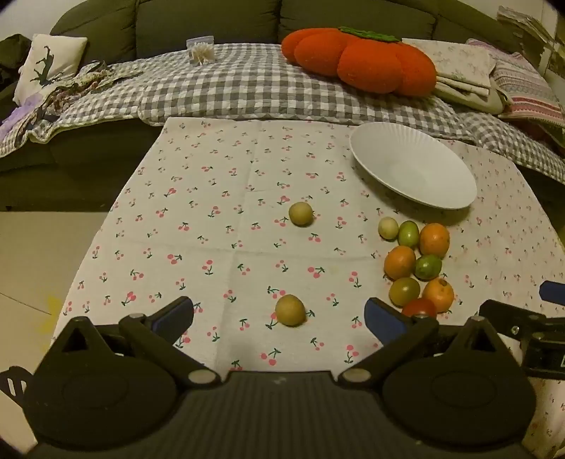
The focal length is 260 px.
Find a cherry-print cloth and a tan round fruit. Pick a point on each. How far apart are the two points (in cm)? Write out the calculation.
Cherry-print cloth: pixel (198, 224), depth ≈ 30.0 cm
Tan round fruit: pixel (289, 309), depth ≈ 22.1 cm
Offset in the image plane ≈ 12.9 cm
Depth offset = 30.0 − 22.1 = 7.9 cm
Total distance = √(offset in the image plane² + depth offset²) = √(12.9² + 7.9²) = 15.1 cm
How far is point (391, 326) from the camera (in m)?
0.104
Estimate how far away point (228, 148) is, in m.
0.398
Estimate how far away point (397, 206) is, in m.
0.326
